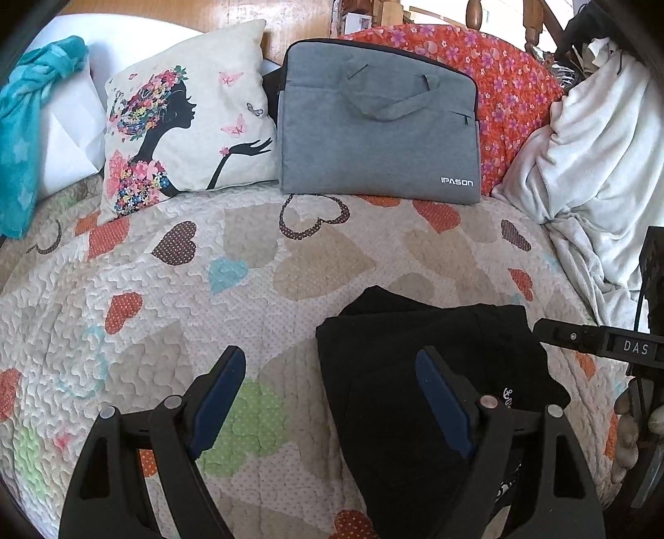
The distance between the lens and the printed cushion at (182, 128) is 29.9 cm.
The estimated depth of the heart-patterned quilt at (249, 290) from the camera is 27.0 cm.
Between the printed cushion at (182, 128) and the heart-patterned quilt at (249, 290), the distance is 28.9 cm.
